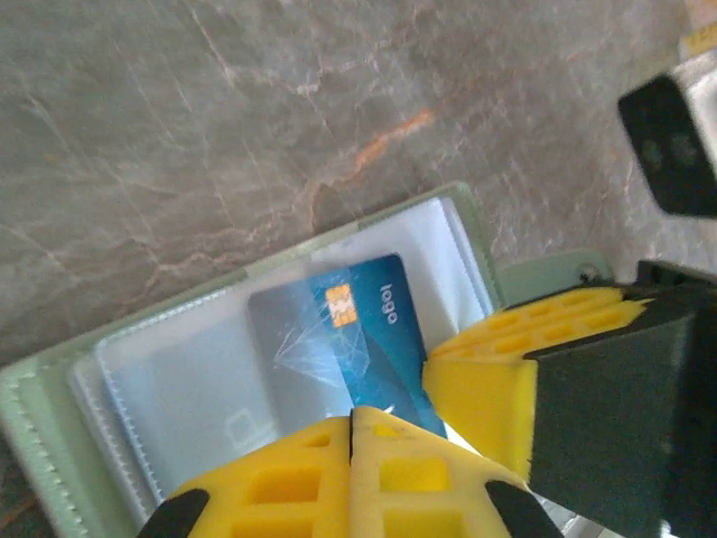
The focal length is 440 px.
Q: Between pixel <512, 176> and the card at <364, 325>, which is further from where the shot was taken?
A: It would be pixel <512, 176>.
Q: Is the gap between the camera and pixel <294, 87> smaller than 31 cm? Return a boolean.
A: true
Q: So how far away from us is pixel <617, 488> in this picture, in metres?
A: It's roughly 0.108 m from the lens.
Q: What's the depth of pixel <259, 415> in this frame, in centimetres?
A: Roughly 11.4 cm from the viewpoint.
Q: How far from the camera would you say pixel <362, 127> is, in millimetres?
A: I'd estimate 160 mm.
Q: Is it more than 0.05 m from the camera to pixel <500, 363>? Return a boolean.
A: true
